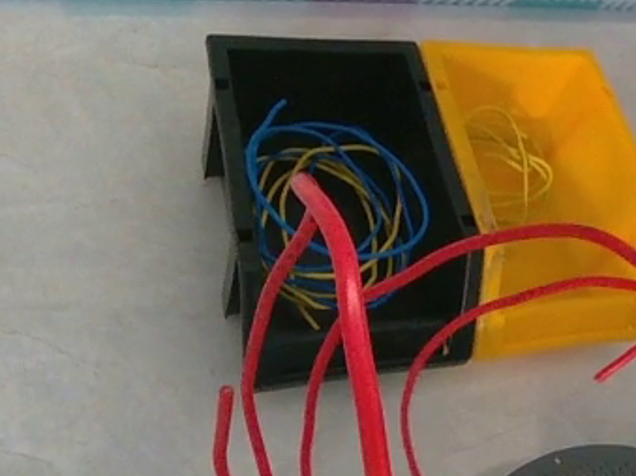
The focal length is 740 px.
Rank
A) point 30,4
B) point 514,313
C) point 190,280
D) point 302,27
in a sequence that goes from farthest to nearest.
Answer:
point 302,27 → point 30,4 → point 190,280 → point 514,313

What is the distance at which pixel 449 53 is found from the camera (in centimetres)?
42.9

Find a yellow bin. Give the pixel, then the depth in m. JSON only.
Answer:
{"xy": [633, 186], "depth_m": 0.419}

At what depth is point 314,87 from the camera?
430 mm

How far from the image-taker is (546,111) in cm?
48.7

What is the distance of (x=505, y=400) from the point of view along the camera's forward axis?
40.7cm

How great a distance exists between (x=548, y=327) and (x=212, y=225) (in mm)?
198

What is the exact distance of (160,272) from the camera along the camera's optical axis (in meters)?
0.410

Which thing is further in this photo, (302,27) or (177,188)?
(302,27)

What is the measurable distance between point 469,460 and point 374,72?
224 mm

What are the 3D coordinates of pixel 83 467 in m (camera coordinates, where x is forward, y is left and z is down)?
(0.350, 0.109, 0.107)

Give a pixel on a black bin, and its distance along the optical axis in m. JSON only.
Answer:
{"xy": [323, 74], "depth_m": 0.423}

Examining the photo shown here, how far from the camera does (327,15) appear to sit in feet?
1.811

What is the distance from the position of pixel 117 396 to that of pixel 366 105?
0.218 m

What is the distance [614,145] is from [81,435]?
13.25 inches

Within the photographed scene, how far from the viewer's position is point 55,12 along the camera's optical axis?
49.5 cm

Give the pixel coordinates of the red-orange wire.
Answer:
(351, 317)

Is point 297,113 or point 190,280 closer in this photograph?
point 190,280

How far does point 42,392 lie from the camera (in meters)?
0.365

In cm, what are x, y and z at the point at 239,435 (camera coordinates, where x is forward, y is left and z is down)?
(37.1, 3.9, 9.9)
